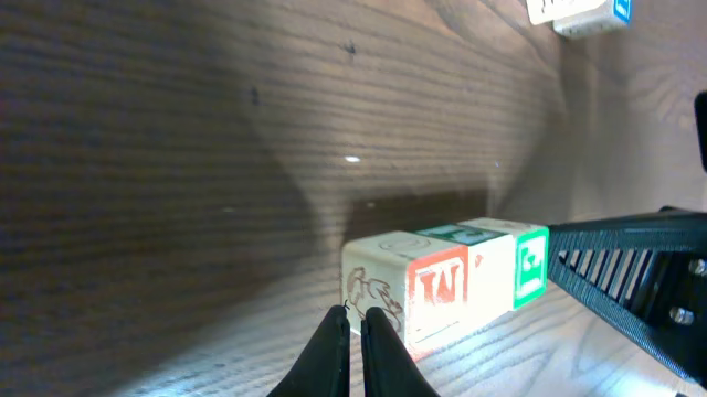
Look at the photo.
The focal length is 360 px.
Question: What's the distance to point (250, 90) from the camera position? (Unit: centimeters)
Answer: 10 cm

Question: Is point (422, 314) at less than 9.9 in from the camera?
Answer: yes

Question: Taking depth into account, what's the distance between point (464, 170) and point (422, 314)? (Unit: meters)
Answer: 0.08 m

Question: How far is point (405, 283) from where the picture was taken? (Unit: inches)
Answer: 4 in

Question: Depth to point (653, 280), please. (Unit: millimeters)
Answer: 149 mm

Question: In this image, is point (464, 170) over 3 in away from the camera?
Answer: yes

